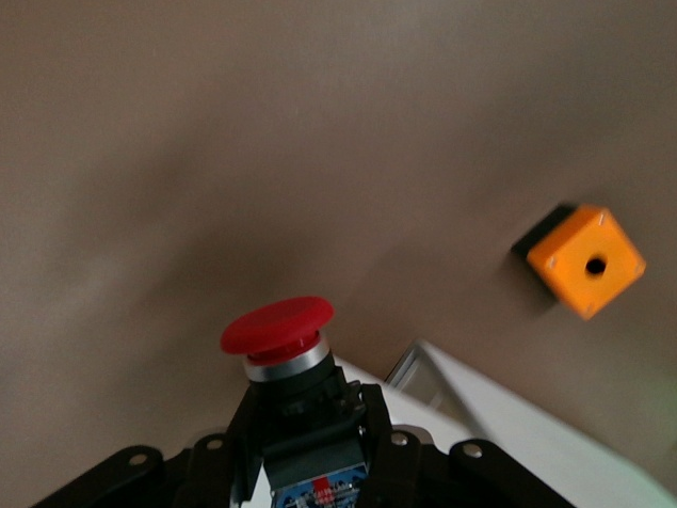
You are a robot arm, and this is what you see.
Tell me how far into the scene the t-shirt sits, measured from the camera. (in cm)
I can't see the t-shirt here.
